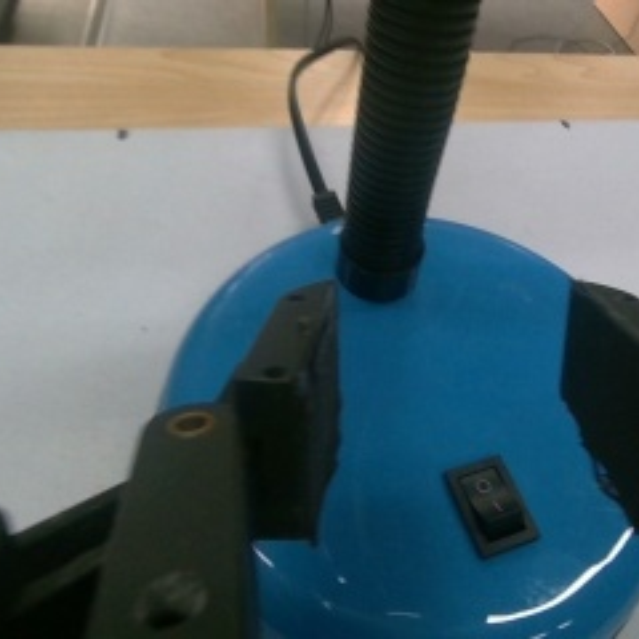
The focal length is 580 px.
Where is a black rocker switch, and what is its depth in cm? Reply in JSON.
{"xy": [483, 485], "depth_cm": 13.6}
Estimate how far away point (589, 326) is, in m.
0.100
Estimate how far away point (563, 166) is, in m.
0.260
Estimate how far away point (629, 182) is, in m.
0.260
